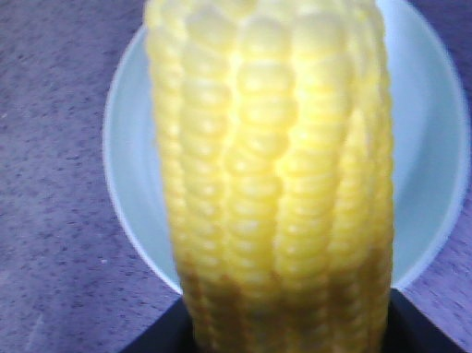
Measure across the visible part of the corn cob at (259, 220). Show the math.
Actual size ≈ 4.1 cm
Edge pixels: (169, 225), (392, 214)
Apparent size = √((392 − 169)² + (225 − 214)²) = 223 px
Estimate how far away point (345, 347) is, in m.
0.088
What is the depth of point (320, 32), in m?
0.066
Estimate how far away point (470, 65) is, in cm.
25.1
